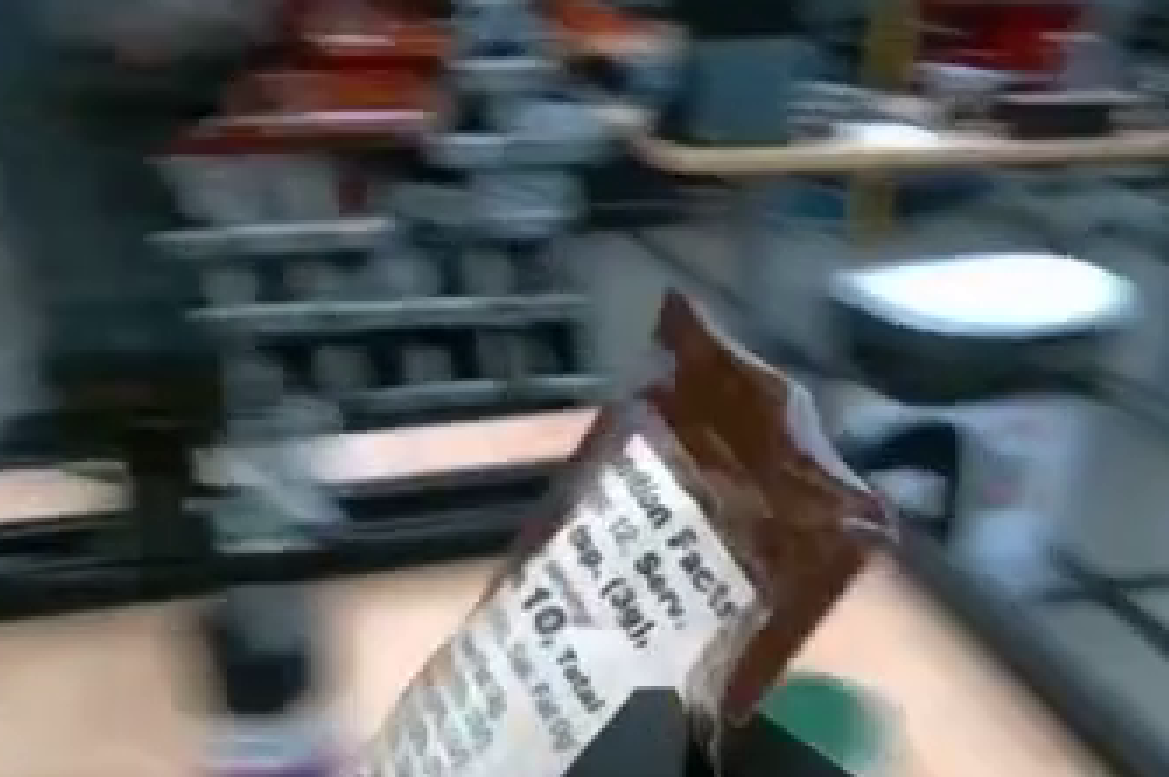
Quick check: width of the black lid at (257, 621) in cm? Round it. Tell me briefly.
It's about 3 cm across.
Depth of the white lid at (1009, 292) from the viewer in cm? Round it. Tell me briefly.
Close to 189 cm.
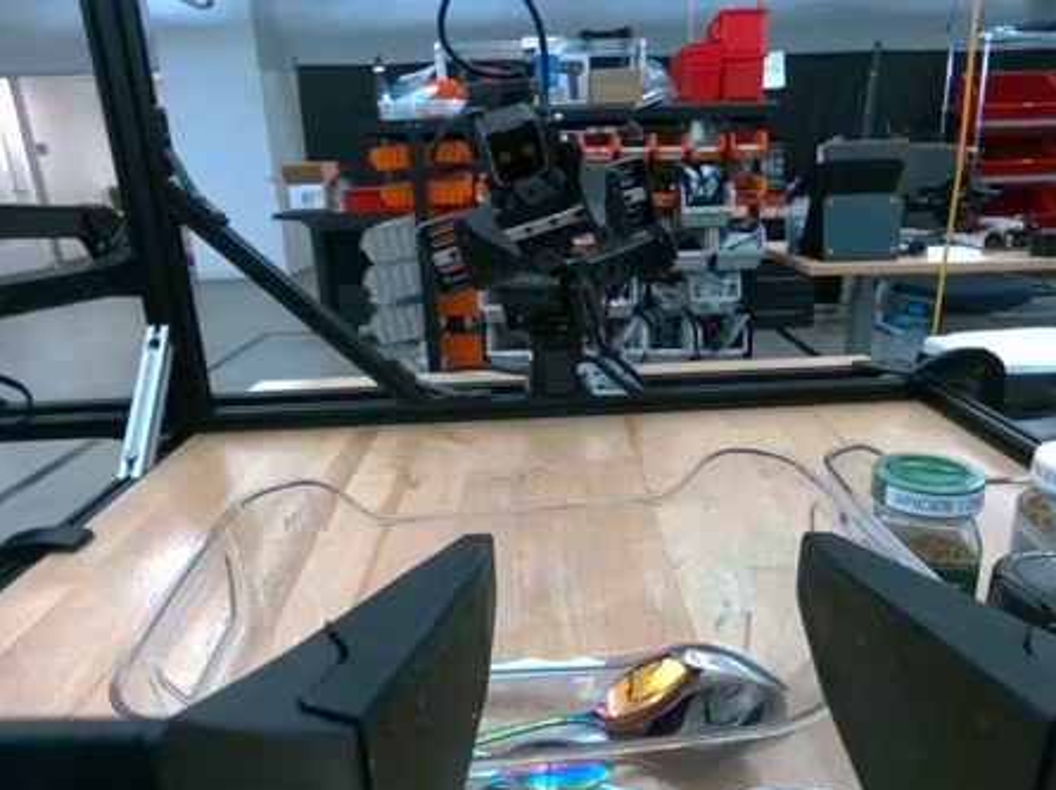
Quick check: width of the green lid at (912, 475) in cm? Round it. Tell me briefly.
It's about 5 cm across.
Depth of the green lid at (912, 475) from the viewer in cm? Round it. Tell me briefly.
Close to 38 cm.
